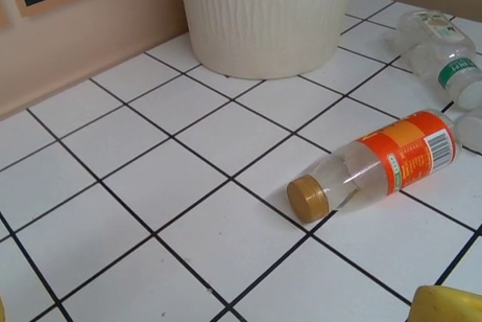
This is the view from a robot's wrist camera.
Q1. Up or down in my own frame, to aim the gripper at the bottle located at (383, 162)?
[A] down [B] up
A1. A

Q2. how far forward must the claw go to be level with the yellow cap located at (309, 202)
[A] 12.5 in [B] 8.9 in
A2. B

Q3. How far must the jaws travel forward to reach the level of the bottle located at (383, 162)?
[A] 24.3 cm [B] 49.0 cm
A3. A

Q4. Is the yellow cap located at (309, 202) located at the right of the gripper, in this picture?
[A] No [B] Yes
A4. B

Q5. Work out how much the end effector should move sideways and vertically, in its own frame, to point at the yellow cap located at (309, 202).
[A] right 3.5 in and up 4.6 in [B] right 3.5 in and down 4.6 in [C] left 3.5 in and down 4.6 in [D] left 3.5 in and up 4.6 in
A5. B

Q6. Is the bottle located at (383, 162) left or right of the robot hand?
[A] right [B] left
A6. A

